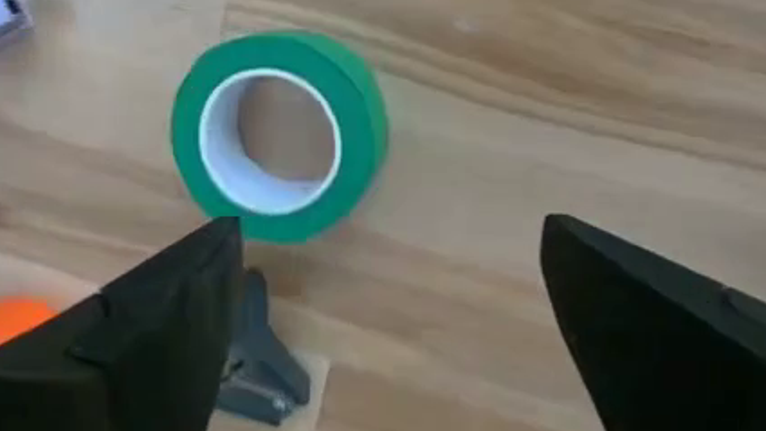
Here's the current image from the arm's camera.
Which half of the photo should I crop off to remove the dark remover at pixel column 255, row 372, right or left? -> Left.
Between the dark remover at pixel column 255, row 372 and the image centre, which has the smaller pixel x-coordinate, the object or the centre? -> The object.
